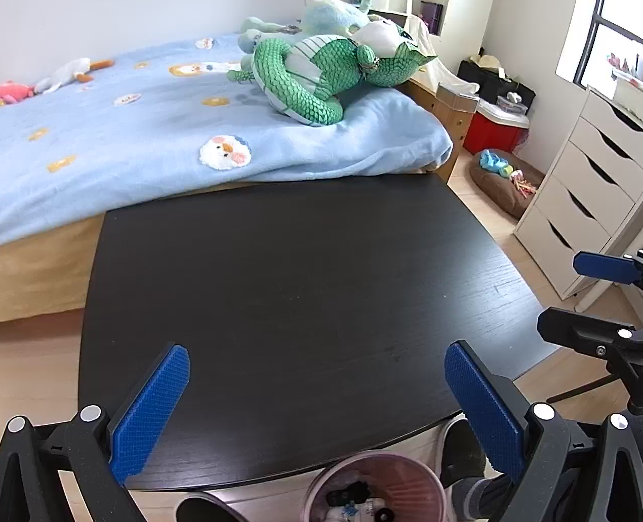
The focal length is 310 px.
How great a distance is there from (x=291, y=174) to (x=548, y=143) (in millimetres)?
1599

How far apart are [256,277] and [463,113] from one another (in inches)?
18.69

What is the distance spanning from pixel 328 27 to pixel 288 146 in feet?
1.29

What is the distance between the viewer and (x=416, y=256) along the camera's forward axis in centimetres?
40.5

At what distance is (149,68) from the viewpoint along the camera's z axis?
0.87 m

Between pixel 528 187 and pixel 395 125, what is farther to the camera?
pixel 528 187

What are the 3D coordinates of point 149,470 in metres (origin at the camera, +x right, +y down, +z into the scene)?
(-0.151, 0.185, 0.197)

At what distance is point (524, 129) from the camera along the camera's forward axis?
136.9 centimetres

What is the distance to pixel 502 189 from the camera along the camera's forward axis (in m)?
1.17

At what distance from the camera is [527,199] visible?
1.13 meters

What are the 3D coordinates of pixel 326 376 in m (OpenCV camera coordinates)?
(0.005, 0.110, 0.285)

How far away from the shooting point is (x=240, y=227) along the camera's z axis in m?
0.41

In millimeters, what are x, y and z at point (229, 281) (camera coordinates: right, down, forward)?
(-106, 24, 346)

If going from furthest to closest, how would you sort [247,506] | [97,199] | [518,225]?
[518,225] > [247,506] > [97,199]

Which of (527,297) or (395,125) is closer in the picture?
(527,297)

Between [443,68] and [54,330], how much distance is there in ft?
5.88

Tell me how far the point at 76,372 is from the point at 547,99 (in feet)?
7.36

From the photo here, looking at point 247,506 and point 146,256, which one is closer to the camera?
point 146,256

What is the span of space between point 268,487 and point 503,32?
2.27 meters

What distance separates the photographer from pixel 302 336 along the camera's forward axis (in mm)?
311

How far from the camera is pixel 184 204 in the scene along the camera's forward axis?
426 millimetres

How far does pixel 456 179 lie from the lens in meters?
1.30

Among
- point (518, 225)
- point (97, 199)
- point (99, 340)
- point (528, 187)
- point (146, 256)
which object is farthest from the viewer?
point (528, 187)
